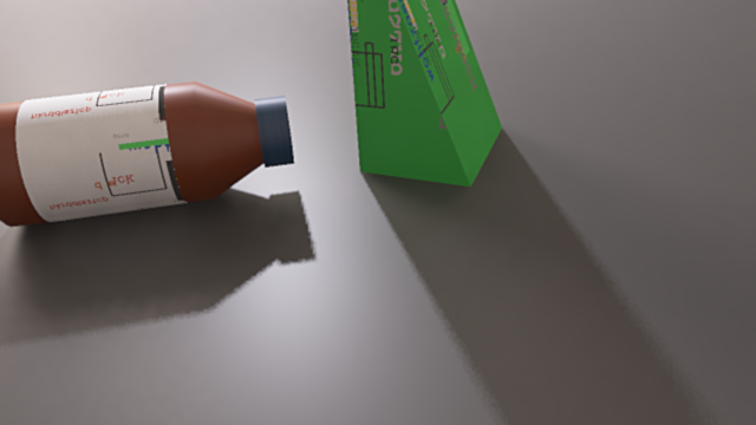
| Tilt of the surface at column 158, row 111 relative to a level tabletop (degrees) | 34 |
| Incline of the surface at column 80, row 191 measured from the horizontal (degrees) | 81 |
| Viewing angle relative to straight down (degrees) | 59 |
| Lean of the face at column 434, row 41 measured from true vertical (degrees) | 22 |
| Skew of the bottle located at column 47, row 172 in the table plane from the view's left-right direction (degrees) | 12 |
